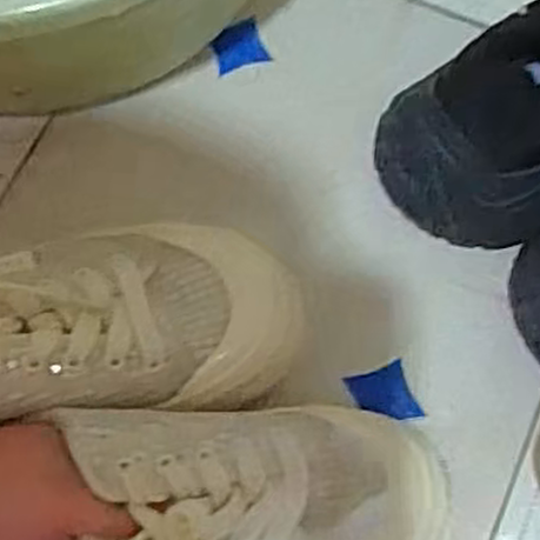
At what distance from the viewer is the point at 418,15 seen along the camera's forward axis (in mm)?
537

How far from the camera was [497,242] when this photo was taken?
48.1 centimetres

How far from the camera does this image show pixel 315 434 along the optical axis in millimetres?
394

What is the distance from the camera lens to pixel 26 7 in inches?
14.18

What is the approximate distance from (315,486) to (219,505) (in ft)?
0.137

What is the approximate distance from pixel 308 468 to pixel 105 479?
8.6 centimetres

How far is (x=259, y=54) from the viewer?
1.724ft

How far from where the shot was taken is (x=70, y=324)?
399 mm

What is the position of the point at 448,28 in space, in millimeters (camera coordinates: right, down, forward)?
(104, -140, 536)

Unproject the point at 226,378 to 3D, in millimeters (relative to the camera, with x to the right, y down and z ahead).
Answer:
(-20, 50, 421)

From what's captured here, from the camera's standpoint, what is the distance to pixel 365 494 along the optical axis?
39.0 cm

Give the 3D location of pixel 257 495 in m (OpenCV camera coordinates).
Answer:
(-0.005, 0.096, 0.387)

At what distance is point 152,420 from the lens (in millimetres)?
389

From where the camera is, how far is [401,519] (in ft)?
1.270
